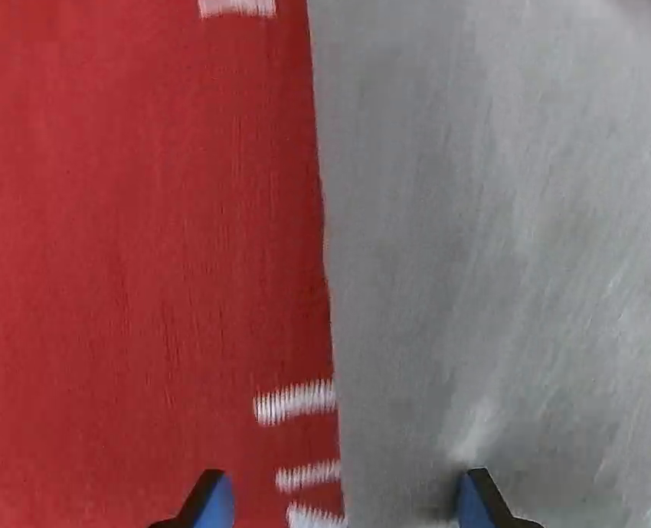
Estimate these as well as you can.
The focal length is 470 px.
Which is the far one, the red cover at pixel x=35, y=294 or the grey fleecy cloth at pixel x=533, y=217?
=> the red cover
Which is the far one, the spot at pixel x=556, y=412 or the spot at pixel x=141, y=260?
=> the spot at pixel x=141, y=260
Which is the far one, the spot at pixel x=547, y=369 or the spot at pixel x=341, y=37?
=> the spot at pixel x=341, y=37
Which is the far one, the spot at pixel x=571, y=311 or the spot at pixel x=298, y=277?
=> the spot at pixel x=298, y=277
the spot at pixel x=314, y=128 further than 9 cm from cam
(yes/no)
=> yes
